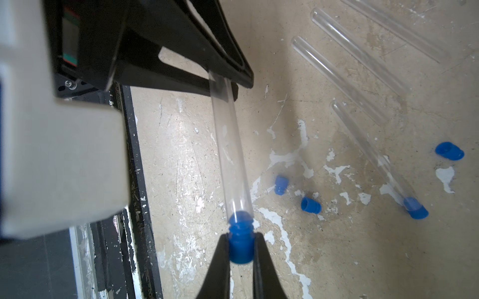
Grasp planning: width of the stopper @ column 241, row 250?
I'd put it at 1.3 cm.
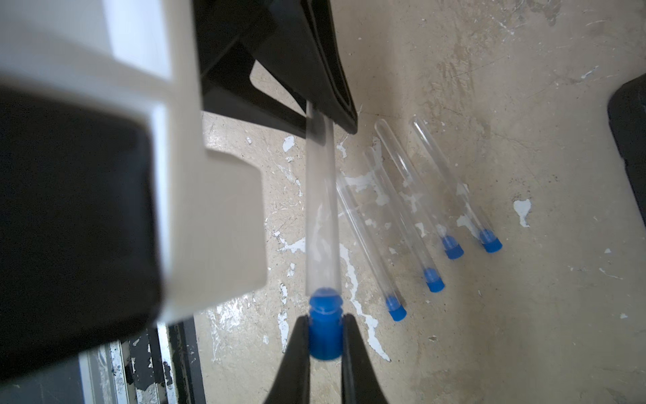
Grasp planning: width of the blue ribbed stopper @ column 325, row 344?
I'd put it at 1.3 cm.
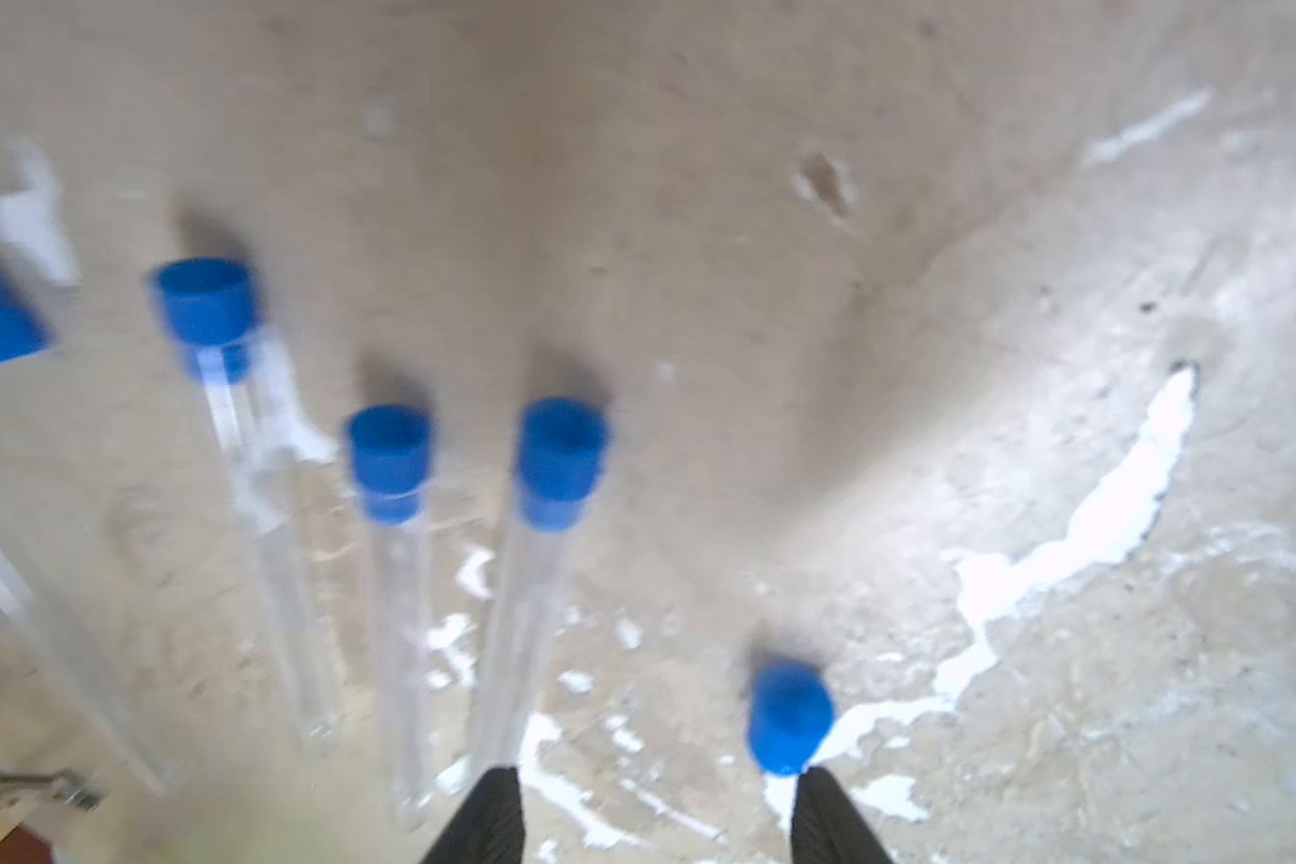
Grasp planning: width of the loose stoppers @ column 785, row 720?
I'd put it at 1.7 cm.
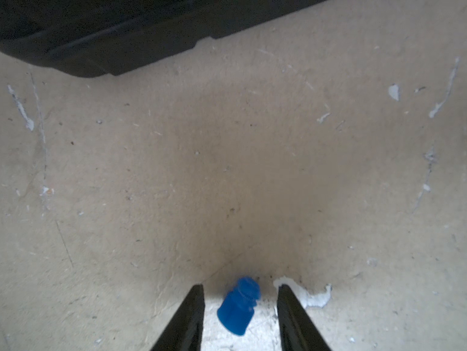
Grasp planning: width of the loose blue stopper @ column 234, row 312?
I'd put it at 1.5 cm.
